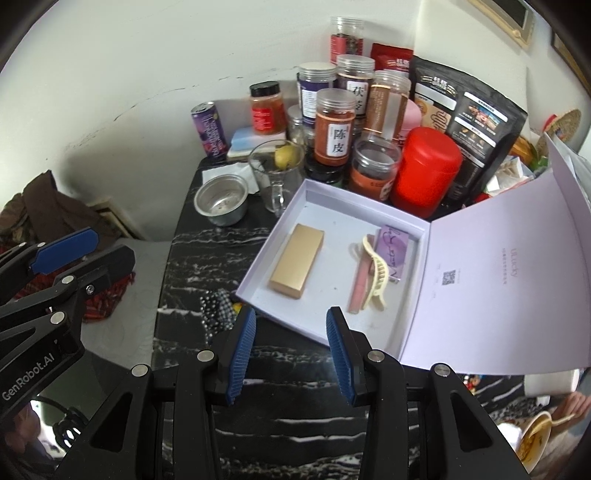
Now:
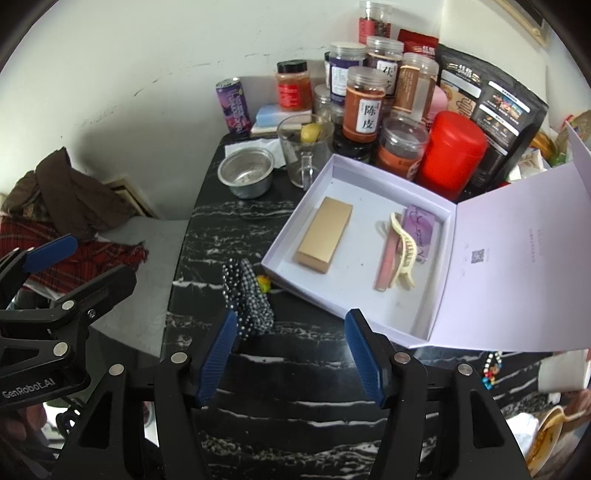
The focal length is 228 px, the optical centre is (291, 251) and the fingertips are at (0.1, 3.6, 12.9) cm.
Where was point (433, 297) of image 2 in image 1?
[406, 317]
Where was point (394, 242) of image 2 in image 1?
[367, 265]
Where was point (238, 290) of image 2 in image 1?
[216, 320]
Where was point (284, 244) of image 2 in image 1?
[259, 271]
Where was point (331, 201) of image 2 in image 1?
[302, 227]
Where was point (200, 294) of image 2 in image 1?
[182, 320]
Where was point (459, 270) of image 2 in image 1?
[430, 291]
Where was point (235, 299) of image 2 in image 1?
[213, 328]
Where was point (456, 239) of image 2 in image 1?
[429, 260]
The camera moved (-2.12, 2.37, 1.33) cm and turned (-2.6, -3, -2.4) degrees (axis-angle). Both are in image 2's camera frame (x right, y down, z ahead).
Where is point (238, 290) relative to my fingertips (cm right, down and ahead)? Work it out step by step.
Match in image 1: (216, 320)
Lens distortion: too large to triangulate
Depth ≈ 25.8 cm
Right of the camera = (x − centre x) × depth / focal length = (238 − 291) × 25.8 / 228 = -6.0 cm
Down from the camera = (y − centre y) × depth / focal length = (290 − 251) × 25.8 / 228 = 4.4 cm
From the fingertips = (right, down, depth) − fingertips = (-6.0, 4.4, 25.8) − (0.1, 3.6, 12.9) = (-6.1, 0.8, 12.9) cm
Is that point where the fingertips would close? no
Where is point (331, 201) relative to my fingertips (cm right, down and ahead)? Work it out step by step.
Match in image 1: (302, 227)
Lens distortion: small
Without the rotation = (302, 227) rotated by (2.6, 3, 2.4) degrees = (315, 217)
Parallax in x = 315 − 331 = -16 px
Pixels from centre = 315 − 291 = 24 px
Depth = (focal length × move right − pixels from centre × move ahead) / parallax = (228 × (-2.12) − 24 × 1.33) / (-16) = (-483.36 − 31.92) / (-16) = -515.28 / (-16) = 32.2 cm
Right of the camera ≈ 5.8 cm
Down from the camera ≈ -7.4 cm
From the fingertips = (right, down, depth) − fingertips = (5.8, -7.4, 32.2) − (0.1, 3.6, 12.9) = (5.7, -11.0, 19.3) cm
Is that point where the fingertips would close? no
